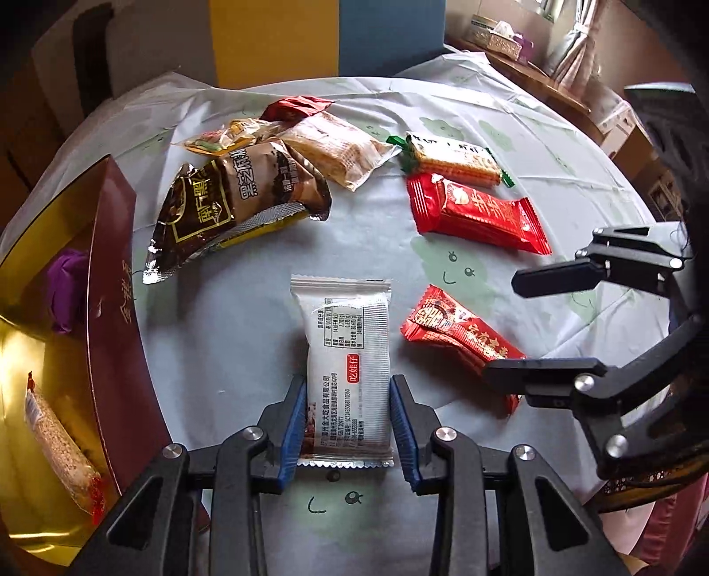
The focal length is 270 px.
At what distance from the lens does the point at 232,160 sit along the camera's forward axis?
131 millimetres

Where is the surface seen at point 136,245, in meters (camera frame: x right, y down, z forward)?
(-0.153, -0.046, 0.149)

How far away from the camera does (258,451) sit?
0.233 ft

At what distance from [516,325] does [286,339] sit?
13.9 centimetres

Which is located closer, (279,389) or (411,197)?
(279,389)

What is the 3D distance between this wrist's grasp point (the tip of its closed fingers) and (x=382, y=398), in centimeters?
2.3

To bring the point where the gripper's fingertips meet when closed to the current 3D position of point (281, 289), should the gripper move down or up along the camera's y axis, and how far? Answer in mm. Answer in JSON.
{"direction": "up", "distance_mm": 45}

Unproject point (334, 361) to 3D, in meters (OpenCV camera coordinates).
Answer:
(-0.006, 0.022, 0.115)

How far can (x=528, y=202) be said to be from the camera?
18.8 cm

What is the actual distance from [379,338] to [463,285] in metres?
0.07

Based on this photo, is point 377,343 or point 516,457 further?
point 377,343

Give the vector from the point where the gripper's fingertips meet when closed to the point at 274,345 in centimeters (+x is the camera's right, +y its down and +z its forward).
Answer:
(-3.7, -1.7, 0.2)

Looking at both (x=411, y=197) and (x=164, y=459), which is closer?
(x=164, y=459)

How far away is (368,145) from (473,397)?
0.18 meters

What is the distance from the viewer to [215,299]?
140 mm

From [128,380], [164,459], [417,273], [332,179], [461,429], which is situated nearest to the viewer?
[164,459]

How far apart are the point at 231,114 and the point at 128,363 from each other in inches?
10.70

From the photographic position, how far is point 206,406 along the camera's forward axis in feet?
0.39

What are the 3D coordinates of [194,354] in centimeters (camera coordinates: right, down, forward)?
(-8.2, 2.4, 12.8)

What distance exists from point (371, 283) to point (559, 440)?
153 millimetres

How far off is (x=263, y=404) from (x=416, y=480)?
3.17 inches

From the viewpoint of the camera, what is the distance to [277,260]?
15.2 centimetres

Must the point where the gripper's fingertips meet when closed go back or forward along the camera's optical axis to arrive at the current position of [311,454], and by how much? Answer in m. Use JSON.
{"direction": "back", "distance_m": 0.026}

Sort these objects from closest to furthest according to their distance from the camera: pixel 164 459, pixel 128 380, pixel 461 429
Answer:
pixel 164 459
pixel 128 380
pixel 461 429

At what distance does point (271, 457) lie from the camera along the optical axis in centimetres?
7.0

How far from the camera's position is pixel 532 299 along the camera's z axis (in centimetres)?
15.9

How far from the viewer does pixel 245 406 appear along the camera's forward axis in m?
0.12
